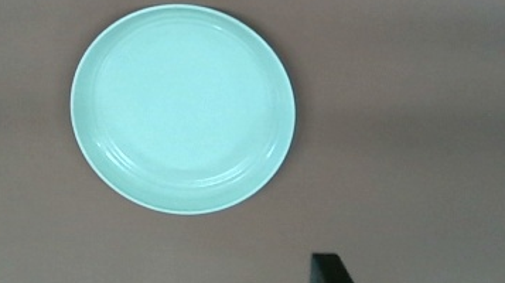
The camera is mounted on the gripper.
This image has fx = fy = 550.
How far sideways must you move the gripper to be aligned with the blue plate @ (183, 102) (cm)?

0.6cm right

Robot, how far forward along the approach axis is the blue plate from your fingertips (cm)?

roughly 33.6cm

